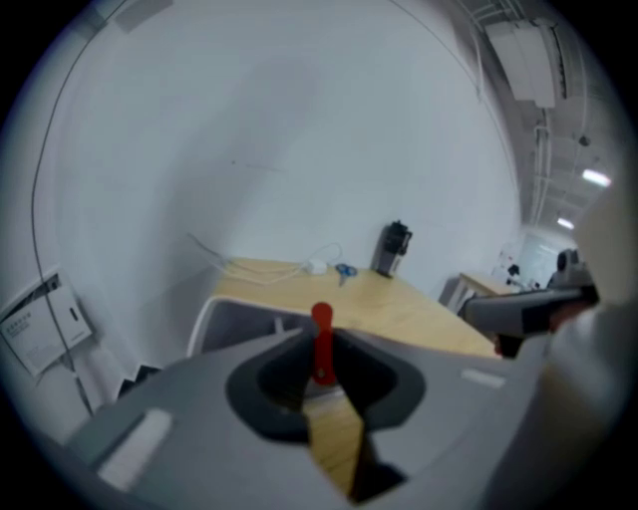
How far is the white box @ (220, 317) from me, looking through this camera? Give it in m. Depth: 0.116 metres.
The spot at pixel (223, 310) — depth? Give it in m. Maybe 0.118 metres.
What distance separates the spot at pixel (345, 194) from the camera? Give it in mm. Somewhere near 419 millimetres.
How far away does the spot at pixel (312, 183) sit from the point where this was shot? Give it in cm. 37.8 centimetres, roughly.
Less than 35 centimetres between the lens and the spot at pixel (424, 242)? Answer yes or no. No.
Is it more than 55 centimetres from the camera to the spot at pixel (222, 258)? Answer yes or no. No.
